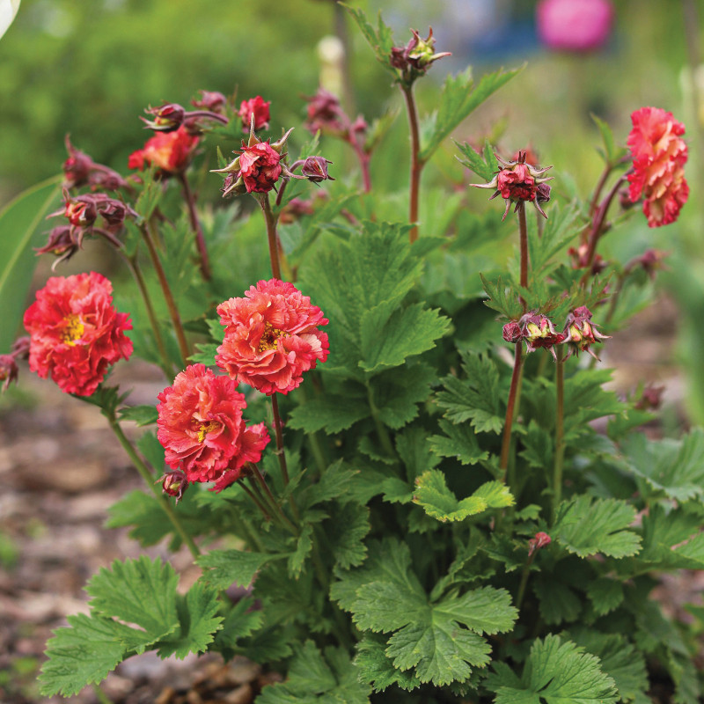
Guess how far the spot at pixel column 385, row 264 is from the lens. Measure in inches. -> 17.3 inches
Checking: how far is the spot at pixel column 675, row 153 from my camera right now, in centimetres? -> 41.7 centimetres
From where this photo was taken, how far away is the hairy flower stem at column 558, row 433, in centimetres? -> 43.6 centimetres
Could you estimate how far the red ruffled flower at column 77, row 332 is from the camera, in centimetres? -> 42.6 centimetres
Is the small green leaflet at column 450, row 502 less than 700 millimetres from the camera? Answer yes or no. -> yes
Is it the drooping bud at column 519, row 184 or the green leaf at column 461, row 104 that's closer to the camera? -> the drooping bud
